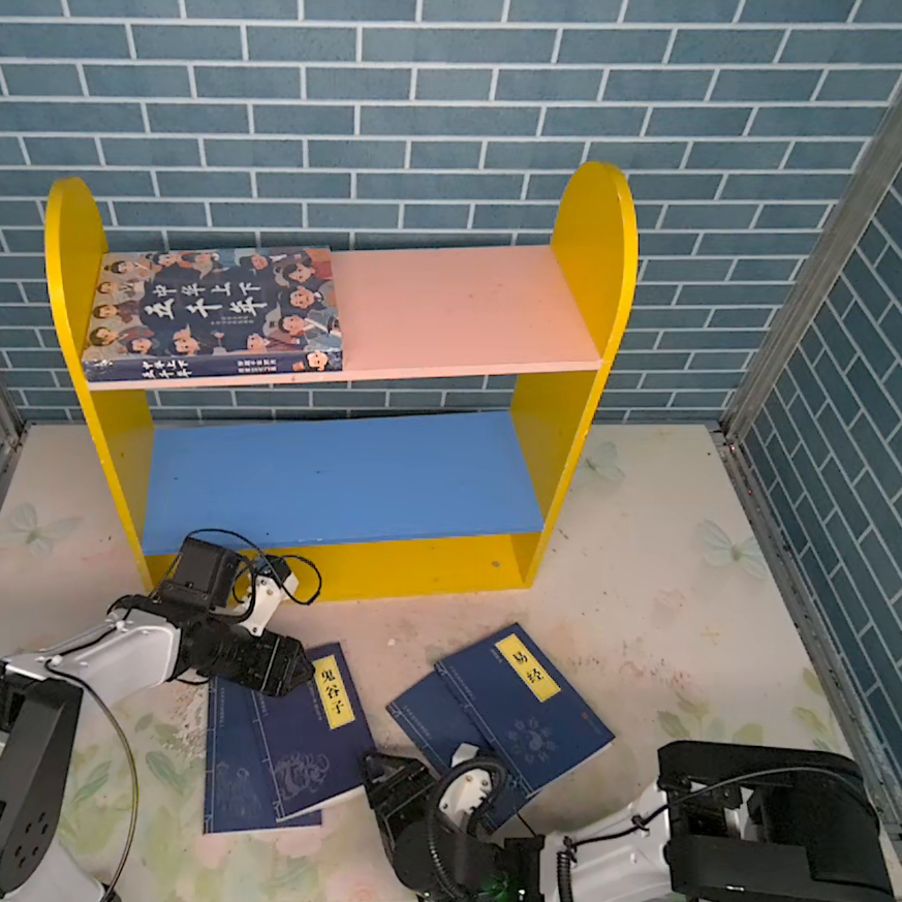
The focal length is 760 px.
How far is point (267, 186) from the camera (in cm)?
97.1
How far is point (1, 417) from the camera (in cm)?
124.9
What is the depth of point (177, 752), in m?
0.901
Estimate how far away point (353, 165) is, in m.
0.951
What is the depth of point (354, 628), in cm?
100.7
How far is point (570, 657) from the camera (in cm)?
97.2
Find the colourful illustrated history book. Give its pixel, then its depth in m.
(208, 310), 0.736 m
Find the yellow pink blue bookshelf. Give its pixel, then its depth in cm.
(431, 461), 102.8 cm
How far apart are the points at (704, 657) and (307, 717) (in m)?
0.524
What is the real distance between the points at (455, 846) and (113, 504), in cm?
49.8
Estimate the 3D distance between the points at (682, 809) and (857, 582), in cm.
67.0
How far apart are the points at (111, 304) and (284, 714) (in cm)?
50.1
